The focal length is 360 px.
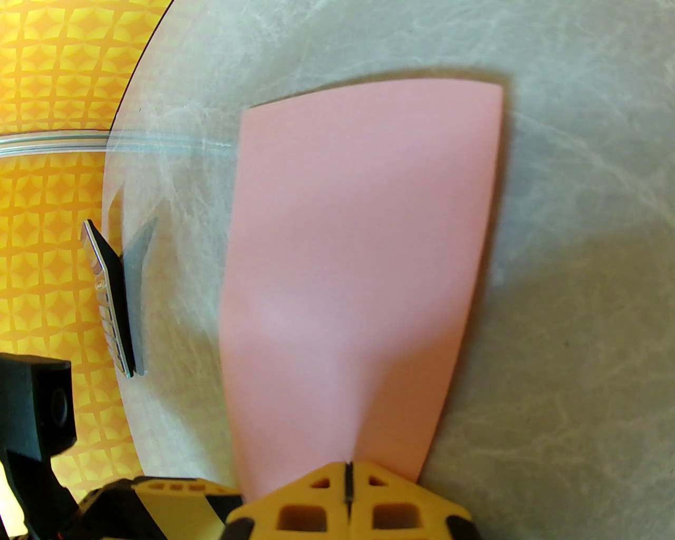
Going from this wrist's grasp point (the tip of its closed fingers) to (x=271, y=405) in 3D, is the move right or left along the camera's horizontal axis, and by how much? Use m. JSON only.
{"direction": "left", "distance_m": 0.028}

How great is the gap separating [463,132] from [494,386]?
1.99 inches

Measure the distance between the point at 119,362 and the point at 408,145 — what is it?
1.255 feet

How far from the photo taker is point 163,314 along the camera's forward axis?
0.692 feet

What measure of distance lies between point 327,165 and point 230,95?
0.079m

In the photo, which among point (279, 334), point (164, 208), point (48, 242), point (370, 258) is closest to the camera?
point (370, 258)

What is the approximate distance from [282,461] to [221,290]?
2.84 inches

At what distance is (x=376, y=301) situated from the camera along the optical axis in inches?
3.20

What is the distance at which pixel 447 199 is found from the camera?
6.6cm

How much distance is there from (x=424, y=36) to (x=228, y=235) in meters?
0.101

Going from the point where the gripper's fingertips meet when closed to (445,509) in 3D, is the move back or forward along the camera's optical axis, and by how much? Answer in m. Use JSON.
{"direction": "back", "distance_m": 0.026}

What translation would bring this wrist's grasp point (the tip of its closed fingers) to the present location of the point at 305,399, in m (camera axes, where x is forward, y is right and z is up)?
(0.014, -0.014, 0.016)

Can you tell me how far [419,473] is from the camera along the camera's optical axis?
0.078m

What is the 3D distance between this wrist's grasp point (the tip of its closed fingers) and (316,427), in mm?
18

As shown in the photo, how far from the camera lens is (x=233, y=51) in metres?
0.127

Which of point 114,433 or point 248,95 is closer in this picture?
point 248,95

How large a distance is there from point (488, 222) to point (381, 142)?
0.031 meters

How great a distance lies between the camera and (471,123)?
60mm

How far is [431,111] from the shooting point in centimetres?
6.6

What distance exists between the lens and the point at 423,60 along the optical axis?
66 mm

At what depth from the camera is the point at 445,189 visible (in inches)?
2.61

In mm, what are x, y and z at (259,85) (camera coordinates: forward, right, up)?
(112, -32, 77)

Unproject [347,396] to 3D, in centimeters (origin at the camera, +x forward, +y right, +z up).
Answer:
(9.1, 0.1, -2.8)

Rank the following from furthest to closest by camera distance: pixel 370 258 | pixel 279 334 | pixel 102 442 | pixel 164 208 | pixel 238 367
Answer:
pixel 102 442 > pixel 164 208 > pixel 238 367 > pixel 279 334 > pixel 370 258

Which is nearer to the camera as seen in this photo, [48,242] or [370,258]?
[370,258]

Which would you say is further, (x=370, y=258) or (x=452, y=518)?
(x=370, y=258)

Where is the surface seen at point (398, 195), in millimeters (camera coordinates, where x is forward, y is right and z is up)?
(74, 12, 21)
